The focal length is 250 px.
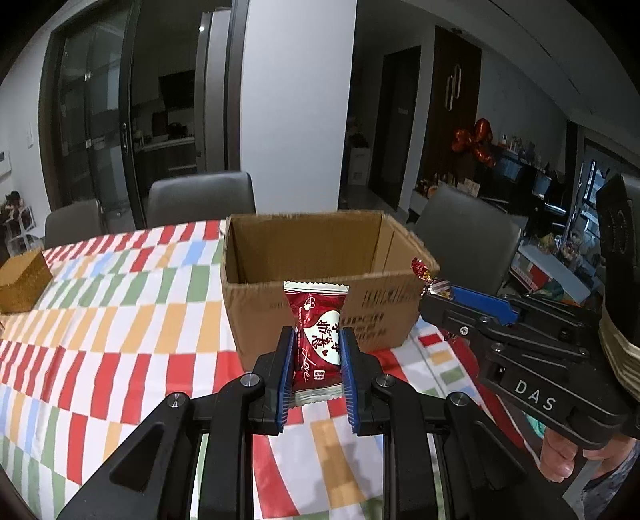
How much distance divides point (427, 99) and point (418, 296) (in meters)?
2.53

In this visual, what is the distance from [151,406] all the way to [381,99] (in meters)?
3.68

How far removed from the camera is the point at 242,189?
2.380 ft

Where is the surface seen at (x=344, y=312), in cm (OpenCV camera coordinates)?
(2.8, 4.2, 25.1)

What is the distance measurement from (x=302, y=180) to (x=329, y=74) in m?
0.66

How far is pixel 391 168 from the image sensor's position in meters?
2.89

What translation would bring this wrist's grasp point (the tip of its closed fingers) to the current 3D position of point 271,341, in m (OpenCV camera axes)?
(-0.049, 0.040, 0.126)

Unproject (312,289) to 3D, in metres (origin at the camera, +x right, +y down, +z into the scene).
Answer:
(-0.002, 0.009, 0.126)

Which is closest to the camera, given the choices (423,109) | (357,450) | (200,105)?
(357,450)

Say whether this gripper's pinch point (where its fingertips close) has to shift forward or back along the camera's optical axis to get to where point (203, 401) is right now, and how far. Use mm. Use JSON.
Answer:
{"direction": "back", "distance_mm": 60}

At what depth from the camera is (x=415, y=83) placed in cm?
196.4

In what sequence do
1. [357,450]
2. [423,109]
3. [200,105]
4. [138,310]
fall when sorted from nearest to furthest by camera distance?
1. [357,450]
2. [138,310]
3. [200,105]
4. [423,109]

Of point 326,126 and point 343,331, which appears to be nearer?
point 343,331

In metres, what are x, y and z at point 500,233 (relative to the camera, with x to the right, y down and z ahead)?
(0.534, -0.112, 0.566)

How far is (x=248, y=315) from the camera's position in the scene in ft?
0.73

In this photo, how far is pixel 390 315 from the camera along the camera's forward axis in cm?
27.5

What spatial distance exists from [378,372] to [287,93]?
54.22 inches

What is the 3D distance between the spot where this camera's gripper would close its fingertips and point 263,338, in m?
0.14

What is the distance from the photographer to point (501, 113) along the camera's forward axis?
1.83m

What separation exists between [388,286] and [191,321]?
11.78 inches

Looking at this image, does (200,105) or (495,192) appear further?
(495,192)

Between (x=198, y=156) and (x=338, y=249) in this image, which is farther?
(x=198, y=156)

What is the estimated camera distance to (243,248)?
33.7 cm

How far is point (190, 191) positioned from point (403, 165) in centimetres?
255.0

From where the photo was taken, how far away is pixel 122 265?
446 millimetres

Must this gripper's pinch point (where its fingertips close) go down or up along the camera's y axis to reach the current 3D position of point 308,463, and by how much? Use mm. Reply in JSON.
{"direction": "down", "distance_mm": 167}

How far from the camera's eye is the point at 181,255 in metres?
0.49
